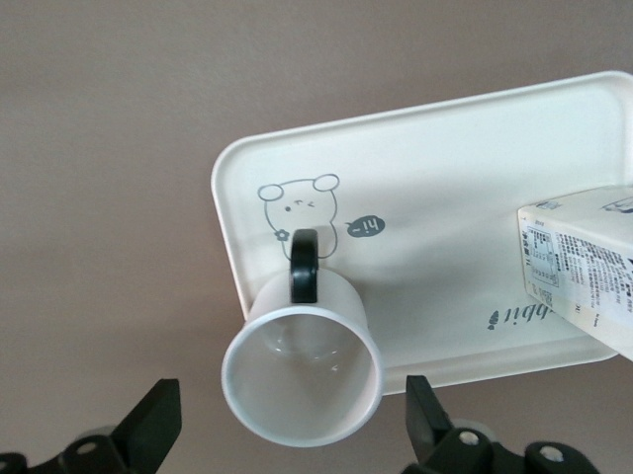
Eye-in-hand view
- gripper stays still: does the tray at [411, 193] need to go right to line up with it?
A: No B: Yes
- A: No
- So in this shot, is the tray at [411, 193] right or left of the cup?
A: left B: right
- B: right
- Taking the handle as the fixed target, in which direction, right or left, must the tray at [411, 193] travel within the frame?
A: right B: left
- B: left
- Does the tray at [411, 193] need to move down or up in the image so that it reaches the cup?
A: up B: down
- B: down
- In the photo, compared with the cup, is the handle down or up?
A: down B: up
- B: up
- Does 80 millimetres of forward motion overshoot the tray at [411, 193], in terms of where the gripper's fingertips end up?
A: No B: Yes
- A: No
